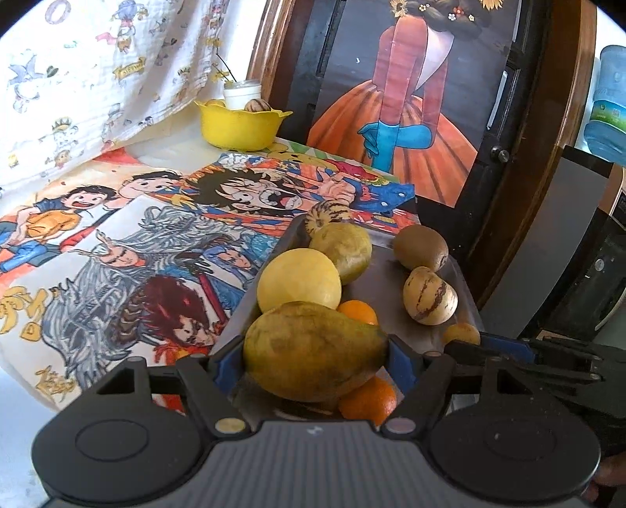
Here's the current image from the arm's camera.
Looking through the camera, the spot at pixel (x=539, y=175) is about 66.4cm away.
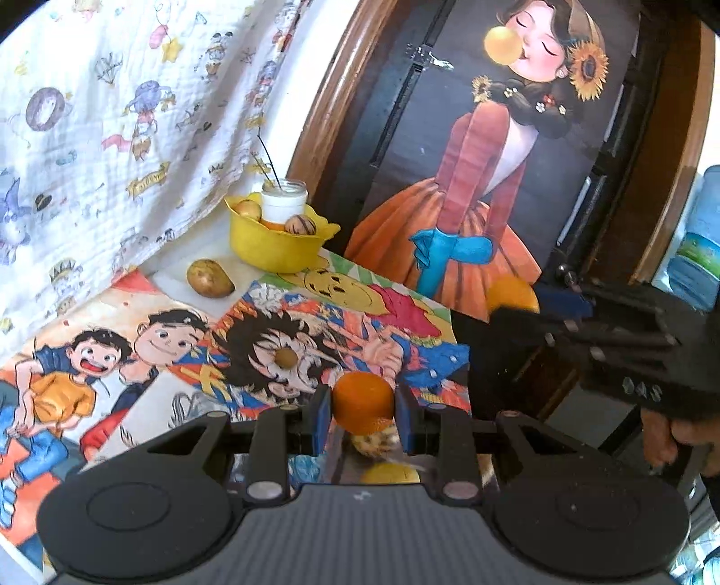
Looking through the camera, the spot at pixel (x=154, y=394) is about 26.7cm away.
